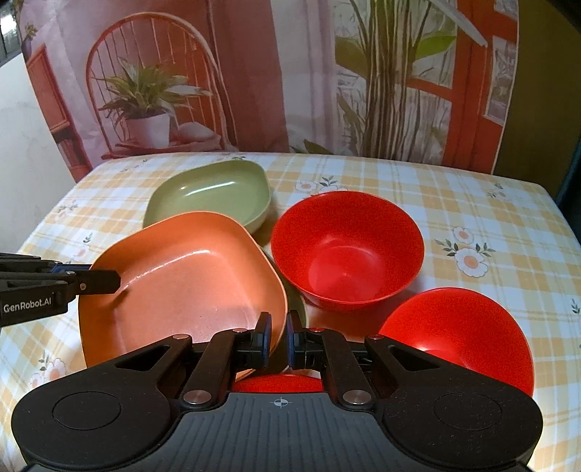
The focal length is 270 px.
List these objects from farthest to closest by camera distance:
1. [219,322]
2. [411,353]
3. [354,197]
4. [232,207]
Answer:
1. [232,207]
2. [354,197]
3. [219,322]
4. [411,353]

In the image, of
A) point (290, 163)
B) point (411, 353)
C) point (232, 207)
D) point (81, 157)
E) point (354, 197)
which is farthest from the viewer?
point (81, 157)

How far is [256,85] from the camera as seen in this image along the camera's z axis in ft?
1.390

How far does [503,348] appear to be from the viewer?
0.422 ft

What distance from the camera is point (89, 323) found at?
6.13 inches

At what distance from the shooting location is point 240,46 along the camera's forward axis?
365 millimetres

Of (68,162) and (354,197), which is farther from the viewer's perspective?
(68,162)

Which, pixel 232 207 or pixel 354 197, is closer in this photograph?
pixel 354 197

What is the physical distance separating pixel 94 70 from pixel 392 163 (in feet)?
2.337

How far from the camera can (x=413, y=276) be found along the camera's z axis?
0.170 metres

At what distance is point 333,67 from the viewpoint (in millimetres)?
359

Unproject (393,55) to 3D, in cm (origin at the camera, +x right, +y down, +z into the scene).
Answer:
(17.4, -30.3, 30.4)

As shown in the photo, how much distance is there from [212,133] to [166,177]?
0.182 m

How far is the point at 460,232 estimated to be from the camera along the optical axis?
258 millimetres

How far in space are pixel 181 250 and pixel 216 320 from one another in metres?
0.070

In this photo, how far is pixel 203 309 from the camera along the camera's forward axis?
0.602 ft

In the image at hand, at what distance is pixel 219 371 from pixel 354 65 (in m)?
0.454

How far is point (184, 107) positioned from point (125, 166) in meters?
0.176

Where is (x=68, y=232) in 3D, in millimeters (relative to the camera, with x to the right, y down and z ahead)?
(-356, -36, 356)

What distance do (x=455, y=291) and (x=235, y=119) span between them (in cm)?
49.5

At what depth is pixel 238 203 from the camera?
32.7 cm

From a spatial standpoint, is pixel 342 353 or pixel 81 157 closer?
pixel 342 353

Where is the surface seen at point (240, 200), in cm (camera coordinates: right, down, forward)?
(-4.8, -6.7, 33.0)
